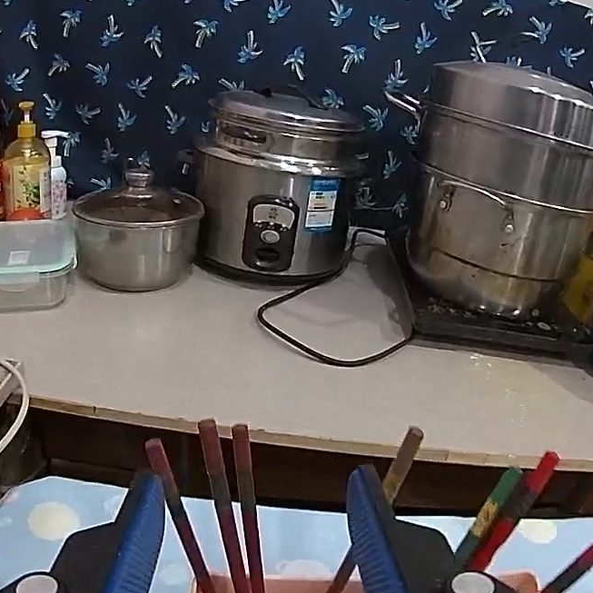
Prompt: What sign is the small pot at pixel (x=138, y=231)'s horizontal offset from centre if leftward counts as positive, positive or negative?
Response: Positive

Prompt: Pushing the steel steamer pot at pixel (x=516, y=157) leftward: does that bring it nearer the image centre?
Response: Yes

